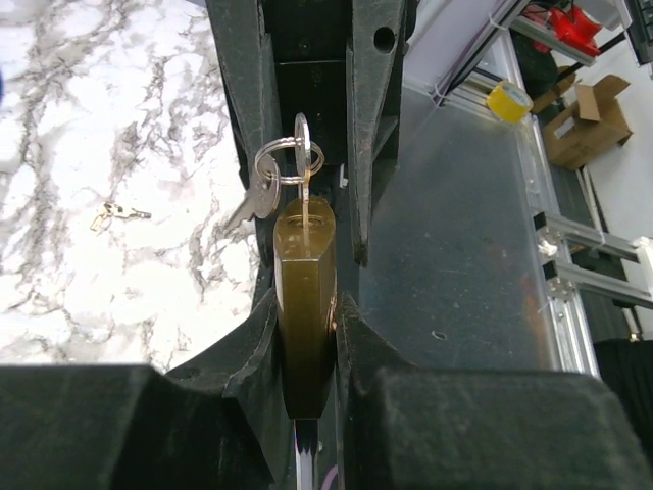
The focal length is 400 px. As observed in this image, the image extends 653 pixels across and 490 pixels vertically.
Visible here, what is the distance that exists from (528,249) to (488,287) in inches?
6.05

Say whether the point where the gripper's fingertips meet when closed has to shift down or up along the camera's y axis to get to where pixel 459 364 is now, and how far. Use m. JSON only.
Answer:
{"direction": "down", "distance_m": 0.152}

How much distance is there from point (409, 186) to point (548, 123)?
2405mm

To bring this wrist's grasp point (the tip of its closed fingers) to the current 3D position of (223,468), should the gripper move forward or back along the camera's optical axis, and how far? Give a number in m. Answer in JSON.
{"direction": "back", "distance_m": 0.106}

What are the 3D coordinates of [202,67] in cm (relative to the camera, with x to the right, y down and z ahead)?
(-20.7, -29.6, 64.7)

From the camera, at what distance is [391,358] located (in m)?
0.08

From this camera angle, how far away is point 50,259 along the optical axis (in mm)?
442

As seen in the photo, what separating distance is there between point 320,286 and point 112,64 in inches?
25.49

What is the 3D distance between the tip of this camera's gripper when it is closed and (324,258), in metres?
0.06

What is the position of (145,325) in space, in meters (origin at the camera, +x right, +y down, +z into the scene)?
(-0.209, 0.085, 0.451)

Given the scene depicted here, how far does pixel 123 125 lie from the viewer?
0.55m

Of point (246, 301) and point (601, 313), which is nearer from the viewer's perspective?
point (246, 301)

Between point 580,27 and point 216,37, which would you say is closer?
point 216,37

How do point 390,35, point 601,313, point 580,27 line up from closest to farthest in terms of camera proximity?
1. point 390,35
2. point 580,27
3. point 601,313

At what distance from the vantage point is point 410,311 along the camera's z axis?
0.60 meters

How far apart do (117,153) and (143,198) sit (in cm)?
7.5

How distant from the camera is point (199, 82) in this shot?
631 mm

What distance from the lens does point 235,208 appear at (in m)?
0.56

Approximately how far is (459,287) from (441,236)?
94 mm

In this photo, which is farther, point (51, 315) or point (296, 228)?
point (51, 315)

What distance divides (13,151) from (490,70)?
1005 mm

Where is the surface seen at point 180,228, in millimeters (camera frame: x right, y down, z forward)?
(-193, -28, 516)

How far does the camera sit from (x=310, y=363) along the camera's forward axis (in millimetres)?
81

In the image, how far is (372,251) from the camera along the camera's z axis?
0.62 meters

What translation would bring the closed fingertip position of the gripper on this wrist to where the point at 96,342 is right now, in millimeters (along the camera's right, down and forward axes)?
(-244, 81, 276)

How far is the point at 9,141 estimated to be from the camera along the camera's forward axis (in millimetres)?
479

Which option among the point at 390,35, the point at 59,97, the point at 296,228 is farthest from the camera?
the point at 59,97
